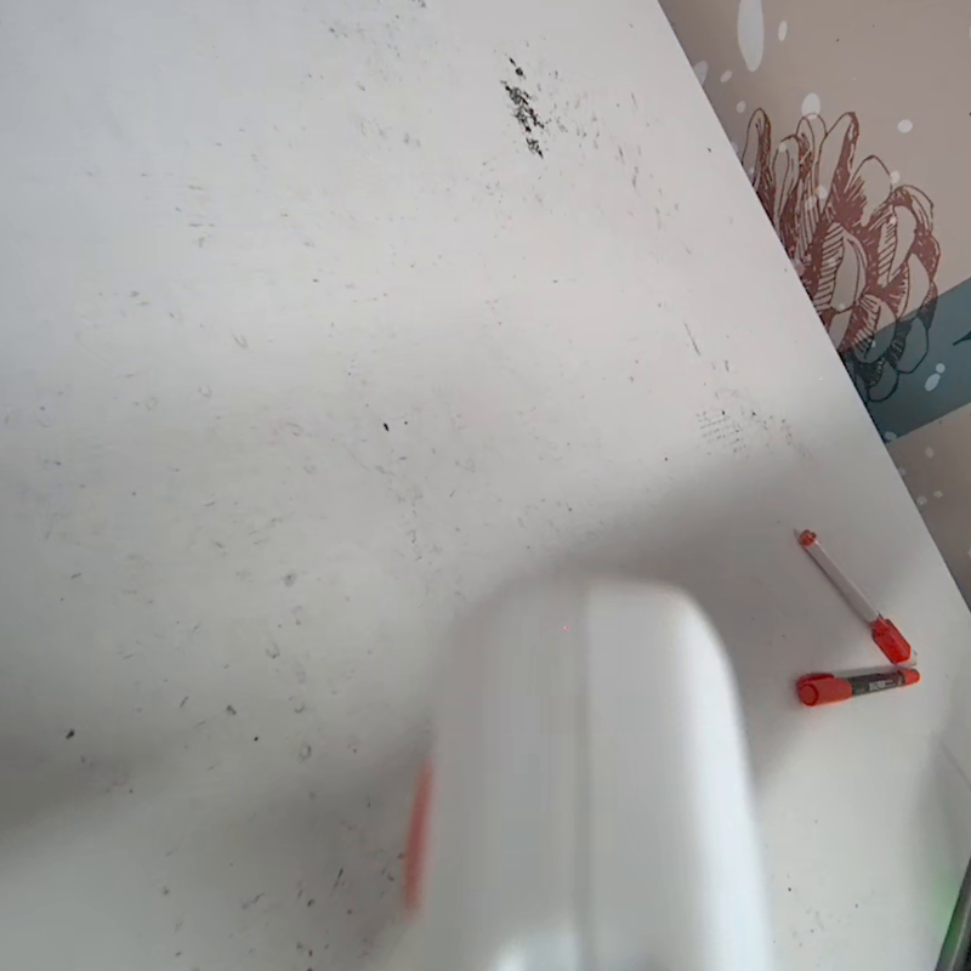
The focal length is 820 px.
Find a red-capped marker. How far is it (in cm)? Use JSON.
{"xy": [890, 642], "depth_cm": 51.4}
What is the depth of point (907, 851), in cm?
44.7
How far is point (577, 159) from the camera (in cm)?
49.7
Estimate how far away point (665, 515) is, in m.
0.414
